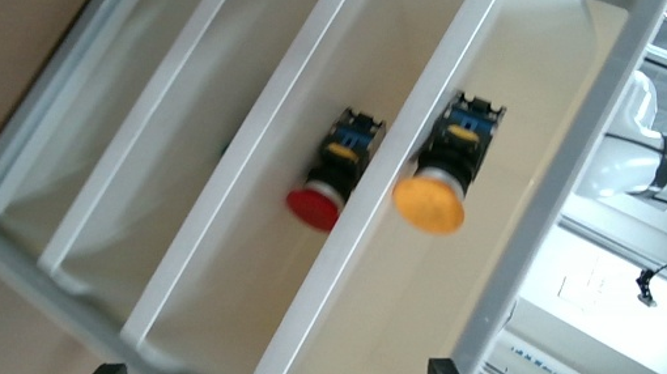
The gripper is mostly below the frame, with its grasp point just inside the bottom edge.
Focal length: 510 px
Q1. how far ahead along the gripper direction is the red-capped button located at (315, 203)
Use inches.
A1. The fingertips would draw level with the red-capped button located at (315, 203) after a forward move of 5.8 inches.

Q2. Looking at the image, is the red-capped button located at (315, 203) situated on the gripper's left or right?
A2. Compared with the jaws, the red-capped button located at (315, 203) is off to the right.

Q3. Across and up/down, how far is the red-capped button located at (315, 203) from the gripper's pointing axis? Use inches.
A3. The in-plane displacement from the gripper axis to the red-capped button located at (315, 203) amounts to 0.5 inches to the right and 1.4 inches up.

